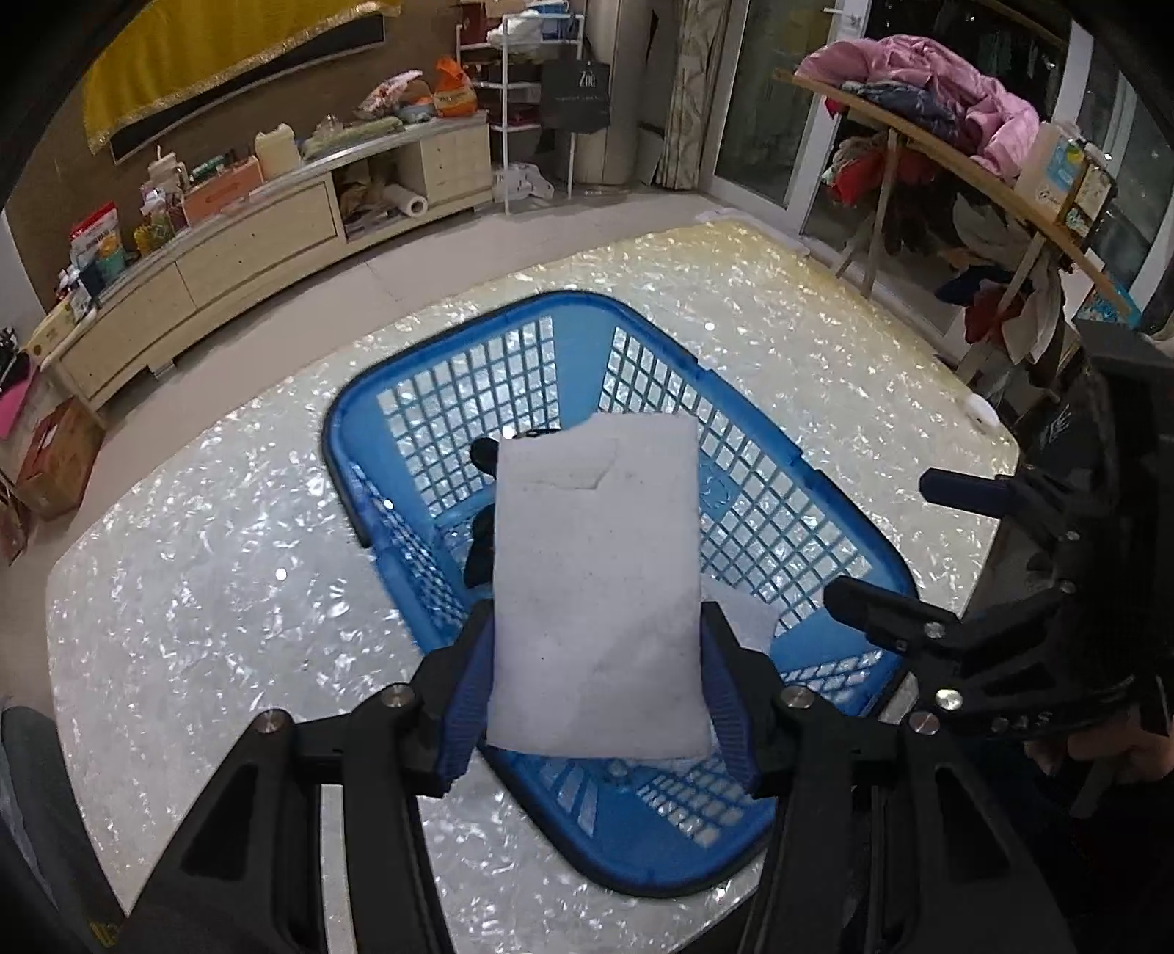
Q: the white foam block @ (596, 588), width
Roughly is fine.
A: around 5 centimeters
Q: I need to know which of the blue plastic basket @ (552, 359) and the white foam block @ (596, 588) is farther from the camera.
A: the blue plastic basket
